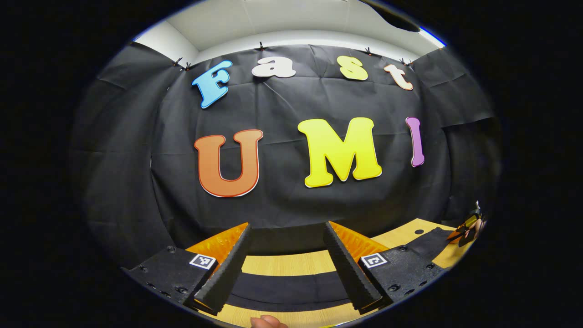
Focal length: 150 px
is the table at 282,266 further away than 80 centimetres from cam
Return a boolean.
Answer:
false
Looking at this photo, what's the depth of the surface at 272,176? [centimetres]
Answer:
52.4 centimetres.
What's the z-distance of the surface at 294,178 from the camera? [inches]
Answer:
Approximately 20.6 inches.
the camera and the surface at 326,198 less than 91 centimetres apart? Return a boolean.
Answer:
true
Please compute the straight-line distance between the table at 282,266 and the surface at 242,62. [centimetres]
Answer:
Around 114.4 centimetres, point to point.
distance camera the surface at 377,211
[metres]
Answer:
Roughly 0.518 metres from the viewpoint.
